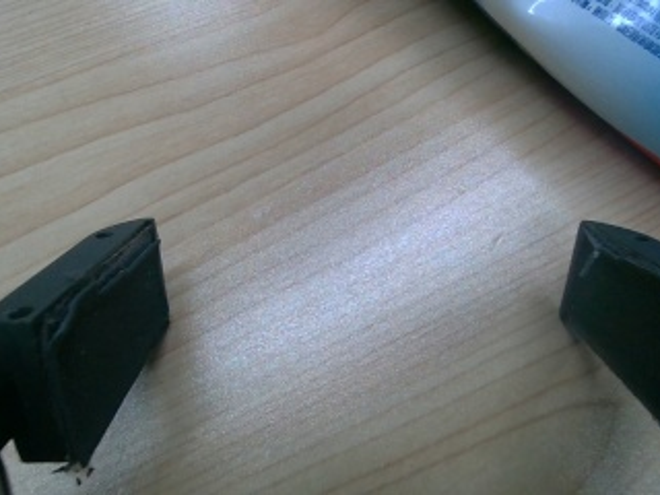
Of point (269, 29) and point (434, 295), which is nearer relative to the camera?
point (434, 295)

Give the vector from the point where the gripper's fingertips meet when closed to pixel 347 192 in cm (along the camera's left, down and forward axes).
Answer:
(0.7, -1.6, 0.6)

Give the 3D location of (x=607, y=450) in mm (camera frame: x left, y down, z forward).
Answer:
(-60, 44, 95)

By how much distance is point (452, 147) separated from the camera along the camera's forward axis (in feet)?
0.404

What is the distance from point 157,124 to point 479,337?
0.332 feet

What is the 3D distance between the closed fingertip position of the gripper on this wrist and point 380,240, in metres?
0.004

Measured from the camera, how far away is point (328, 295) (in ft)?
0.349

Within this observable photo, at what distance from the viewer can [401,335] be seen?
0.103 meters

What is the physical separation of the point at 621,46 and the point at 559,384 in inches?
3.13

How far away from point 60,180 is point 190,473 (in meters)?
0.080

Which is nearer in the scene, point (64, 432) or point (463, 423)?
point (64, 432)

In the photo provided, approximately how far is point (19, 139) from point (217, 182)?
0.186ft

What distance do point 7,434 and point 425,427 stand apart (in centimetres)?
7.5

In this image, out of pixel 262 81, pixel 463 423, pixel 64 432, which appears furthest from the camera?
pixel 262 81

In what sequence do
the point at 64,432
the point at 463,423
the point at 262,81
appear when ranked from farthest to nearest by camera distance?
the point at 262,81
the point at 463,423
the point at 64,432

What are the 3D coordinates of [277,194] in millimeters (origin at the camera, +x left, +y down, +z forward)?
(14, -14, 116)

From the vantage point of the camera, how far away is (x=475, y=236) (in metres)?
0.113

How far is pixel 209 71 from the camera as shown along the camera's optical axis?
0.432 feet

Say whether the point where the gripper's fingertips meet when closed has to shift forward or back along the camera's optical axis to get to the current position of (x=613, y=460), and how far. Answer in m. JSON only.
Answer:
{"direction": "back", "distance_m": 0.018}

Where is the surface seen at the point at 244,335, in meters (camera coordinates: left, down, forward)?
(0.020, 0.020, 0.103)

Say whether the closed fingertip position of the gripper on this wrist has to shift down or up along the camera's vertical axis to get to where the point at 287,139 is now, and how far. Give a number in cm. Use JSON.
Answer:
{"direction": "up", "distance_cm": 3.2}

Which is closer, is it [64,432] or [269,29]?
[64,432]

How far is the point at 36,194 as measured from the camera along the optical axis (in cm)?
11.6

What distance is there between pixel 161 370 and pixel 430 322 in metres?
0.062

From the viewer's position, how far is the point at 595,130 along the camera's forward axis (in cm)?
12.7

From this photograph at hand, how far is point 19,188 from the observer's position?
0.116 meters

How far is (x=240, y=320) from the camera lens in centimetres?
10.4
